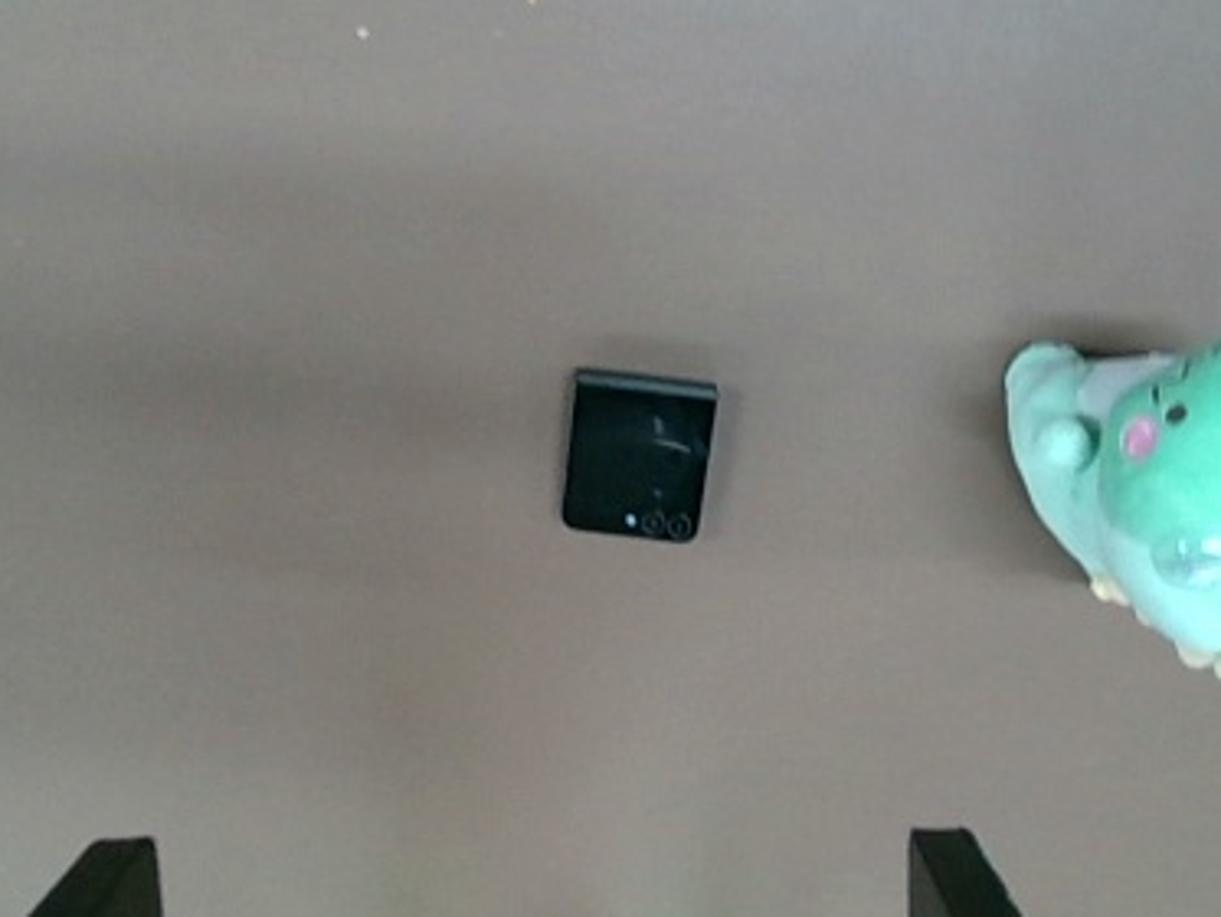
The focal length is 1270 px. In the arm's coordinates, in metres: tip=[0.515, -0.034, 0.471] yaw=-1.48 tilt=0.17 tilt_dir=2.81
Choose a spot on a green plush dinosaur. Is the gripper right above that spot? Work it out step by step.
Green plush dinosaur: pixel (1202, 496)
Where the gripper would land: (656, 253)
Error right in the picture ≈ 0.206 m
Error up in the picture ≈ -0.062 m
Picture right, in the arm's axes = (cos(yaw), sin(yaw)) = (cos(-1.48), sin(-1.48)) = (0.091, -0.996)
Picture up, in the arm's axes = (-sin(yaw), cos(yaw)) = (0.996, 0.091)
Move = error right × picture right + error up × picture up = 0.206 × (0.091, -0.996) + (-0.062) × (0.996, 0.091) = (-0.043, -0.211) m
Target = tip + move = (0.515, -0.034) + (-0.043, -0.211) = (0.472, -0.245) m
Length of the move = √((-0.043)² + (-0.211)²) = 0.215 m
Lined up (within 0.02 m)? 0.215 ≥ 0.02, so no
